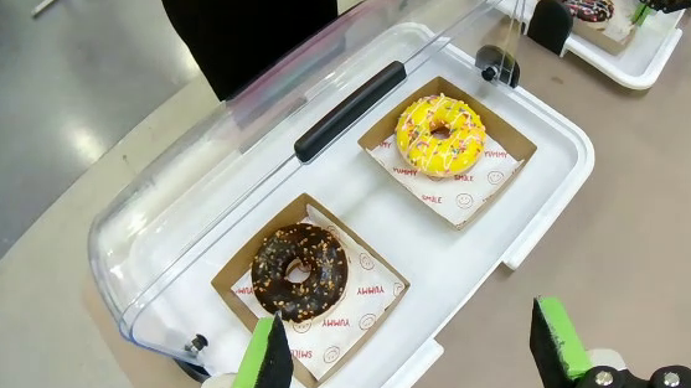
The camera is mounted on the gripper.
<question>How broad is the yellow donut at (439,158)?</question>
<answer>89 millimeters</answer>
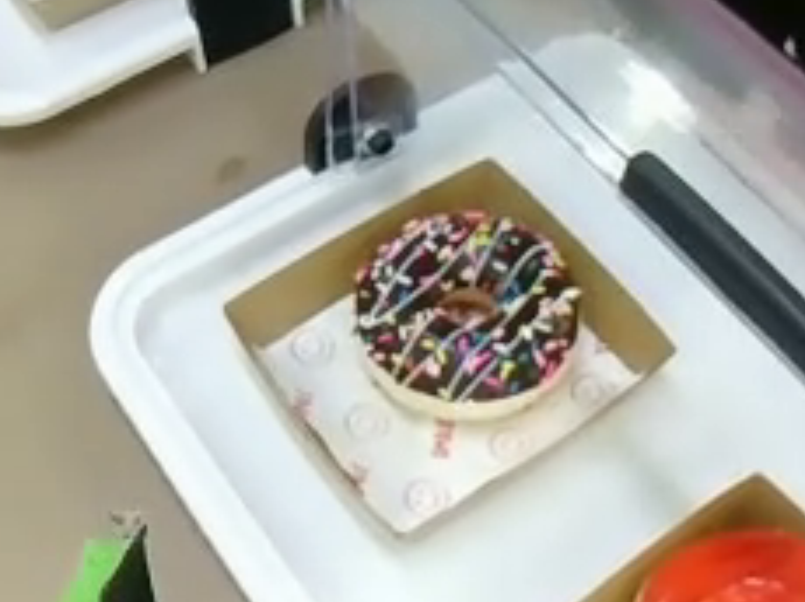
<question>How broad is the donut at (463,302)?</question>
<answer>91 millimeters</answer>
